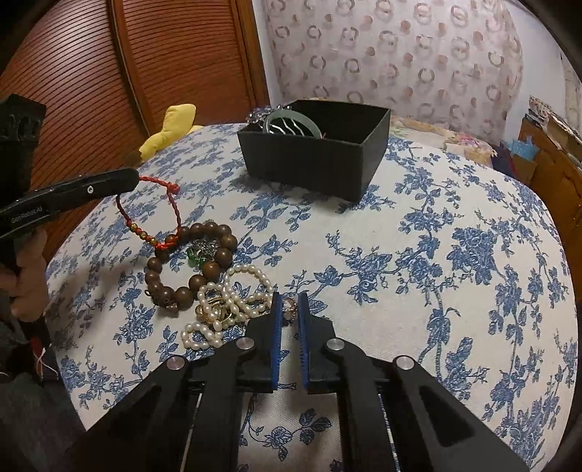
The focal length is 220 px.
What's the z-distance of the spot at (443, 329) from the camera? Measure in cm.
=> 10.6 centimeters
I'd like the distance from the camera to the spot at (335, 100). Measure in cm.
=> 174.8 centimeters
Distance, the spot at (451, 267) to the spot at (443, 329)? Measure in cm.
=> 5.0 centimeters
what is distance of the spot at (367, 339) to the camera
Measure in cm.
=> 11.5 centimeters
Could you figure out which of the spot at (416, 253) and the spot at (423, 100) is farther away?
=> The spot at (423, 100)
